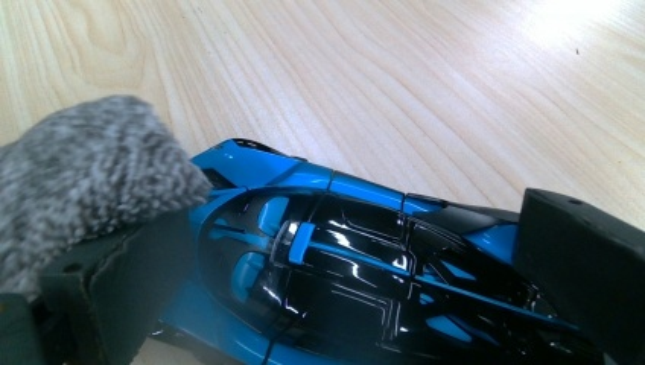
Which is farther out, the point at <158, 186> or the point at <612, 55>? Format: JSON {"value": "point at <612, 55>"}
How far away does the point at <47, 105> sit from the point where this was shot? Measure in m. Format: JSON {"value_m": 0.156}
Seen from the camera, which is farther off, the point at <399, 76> or the point at <609, 298>? Format: JSON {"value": "point at <399, 76>"}
What's the distance from my viewpoint to the point at <575, 140>? Measure in m. Format: JSON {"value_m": 0.148}
